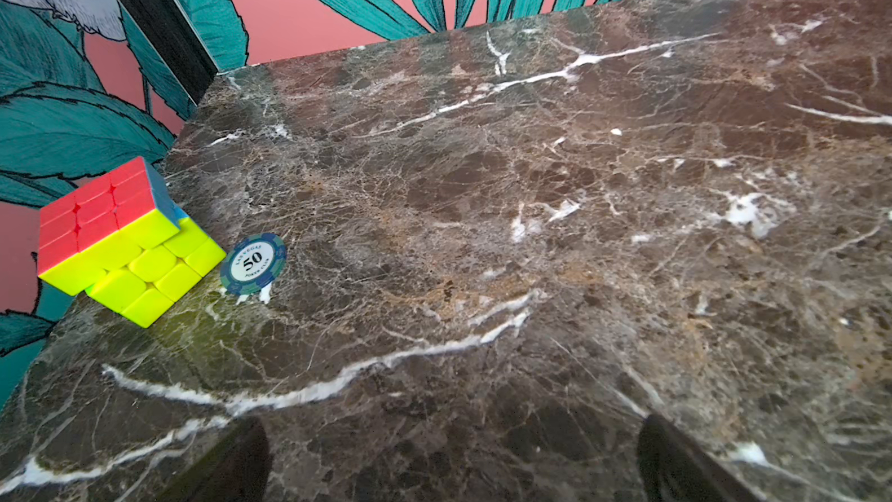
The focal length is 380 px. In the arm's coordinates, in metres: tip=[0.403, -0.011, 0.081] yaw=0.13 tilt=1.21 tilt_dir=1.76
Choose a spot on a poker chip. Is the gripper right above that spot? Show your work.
Poker chip: pixel (254, 262)
Going straight down, the gripper lands at: (477, 487)
Error right in the image ≈ -0.128 m
Error up in the image ≈ 0.109 m
Image right, in the arm's axes = (cos(yaw), sin(yaw)) = (cos(0.13), sin(0.13)) = (0.992, 0.130)
Image up, in the arm's axes = (-sin(yaw), cos(yaw)) = (-0.130, 0.992)
Move = error right × image right + error up × image up = -0.128 × (0.992, 0.130) + 0.109 × (-0.130, 0.992) = (-0.141, 0.091) m
New position = tip + move = (0.403, -0.011) + (-0.141, 0.091) = (0.262, 0.080) m
Distance to move = √((-0.141)² + 0.091²) = 0.168 m
Lined up (within 0.02 m)? 0.168 ≥ 0.02, so no
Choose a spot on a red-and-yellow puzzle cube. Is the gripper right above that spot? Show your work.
Red-and-yellow puzzle cube: pixel (123, 246)
Going straight down, the gripper lands at: (477, 487)
Error right in the image ≈ -0.168 m
Error up in the image ≈ 0.091 m
Image right, in the arm's axes = (cos(yaw), sin(yaw)) = (cos(0.13), sin(0.13)) = (0.992, 0.130)
Image up, in the arm's axes = (-sin(yaw), cos(yaw)) = (-0.130, 0.992)
Move = error right × image right + error up × image up = -0.168 × (0.992, 0.130) + 0.091 × (-0.130, 0.992) = (-0.178, 0.068) m
New position = tip + move = (0.403, -0.011) + (-0.178, 0.068) = (0.225, 0.057) m
Distance to move = √((-0.178)² + 0.068²) = 0.191 m
Lined up (within 0.02 m)? 0.191 ≥ 0.02, so no
